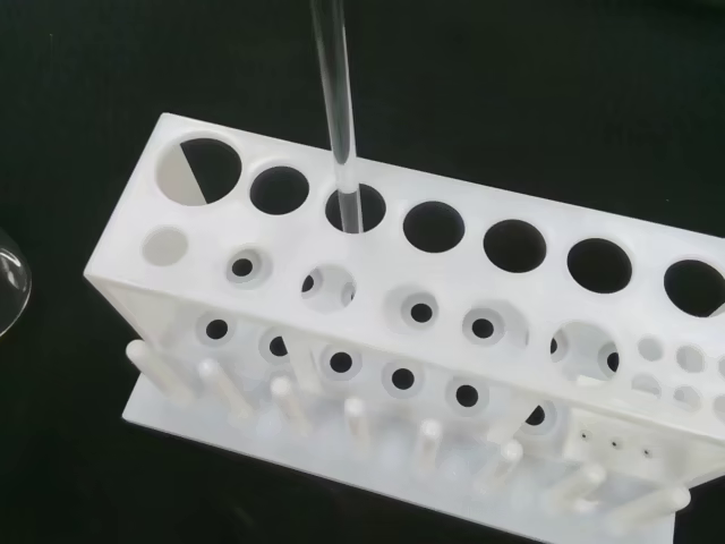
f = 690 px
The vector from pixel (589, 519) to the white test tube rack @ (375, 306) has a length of 13.0 cm.
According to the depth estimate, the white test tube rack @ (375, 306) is 22.7 cm from the camera.
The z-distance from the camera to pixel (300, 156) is 25.3 cm.
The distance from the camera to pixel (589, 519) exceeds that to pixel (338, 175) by 3.8 cm.
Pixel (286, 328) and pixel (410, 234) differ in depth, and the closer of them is pixel (286, 328).
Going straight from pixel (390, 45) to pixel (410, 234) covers 12.0 cm.
